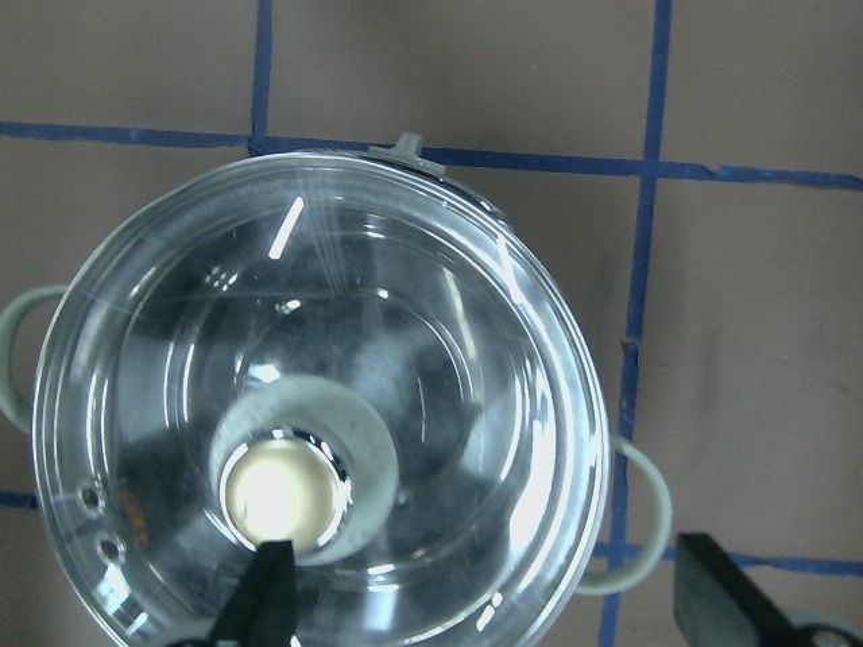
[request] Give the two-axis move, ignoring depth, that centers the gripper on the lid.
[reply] Left 79mm; up 21mm.
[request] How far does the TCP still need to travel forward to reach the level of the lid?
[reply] 198mm.
